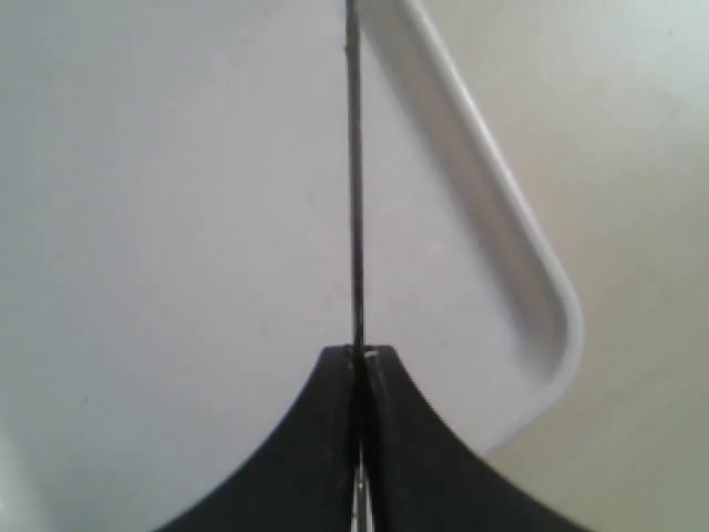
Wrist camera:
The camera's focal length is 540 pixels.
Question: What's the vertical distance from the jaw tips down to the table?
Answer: The tips are 62 mm up.

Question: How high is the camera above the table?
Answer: The camera is at 181 mm.

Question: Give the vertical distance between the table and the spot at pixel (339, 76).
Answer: It's 0 mm up.

